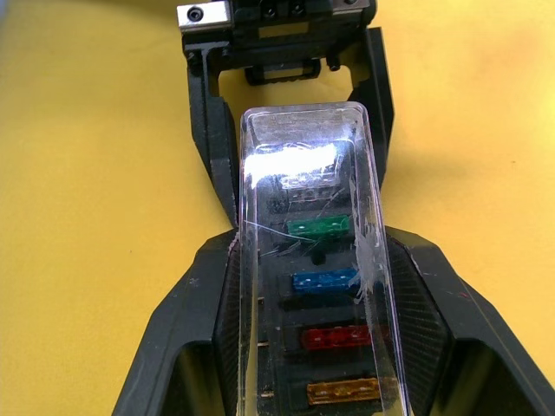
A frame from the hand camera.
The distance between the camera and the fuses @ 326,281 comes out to 9 centimetres.
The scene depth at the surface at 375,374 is 8 centimetres.
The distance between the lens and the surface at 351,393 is 8 centimetres.
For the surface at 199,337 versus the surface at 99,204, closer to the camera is the surface at 199,337.
